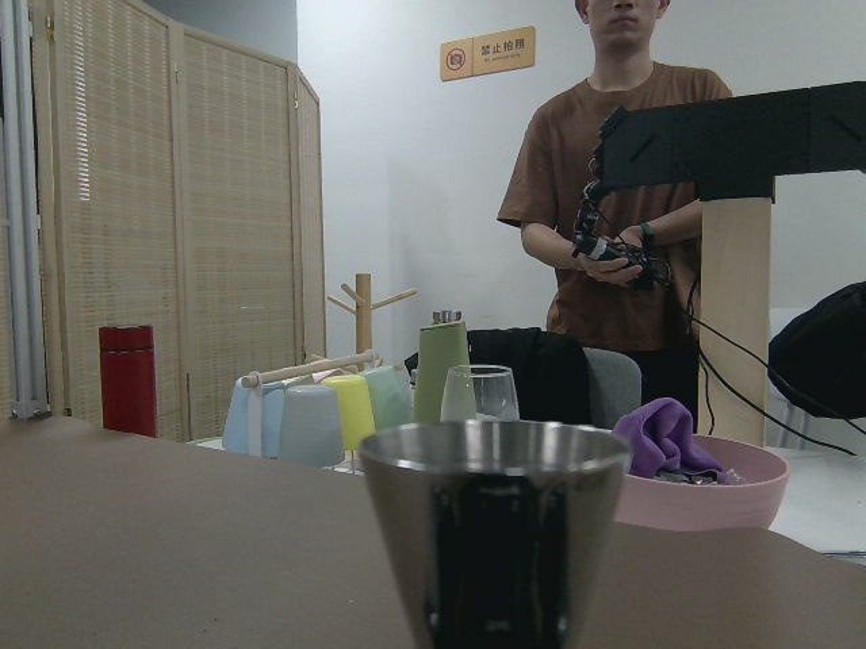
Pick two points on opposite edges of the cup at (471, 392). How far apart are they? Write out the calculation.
Actual size: about 6.7 cm
Endpoints: (442, 393), (514, 392)
Size in pixels = sqrt((514 - 442)^2 + (393 - 392)^2) = 72 px
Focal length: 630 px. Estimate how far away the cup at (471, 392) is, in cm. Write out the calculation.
Depth = focal length * actual size / size in pixels = 630 * 6.7 / 72 = 58.6 cm
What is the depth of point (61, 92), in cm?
128.5
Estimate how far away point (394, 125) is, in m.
2.691
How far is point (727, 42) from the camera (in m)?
2.103
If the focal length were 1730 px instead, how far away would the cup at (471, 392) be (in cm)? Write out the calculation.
Depth = focal length * actual size / size in pixels = 1730 * 6.7 / 72 = 161.0 cm
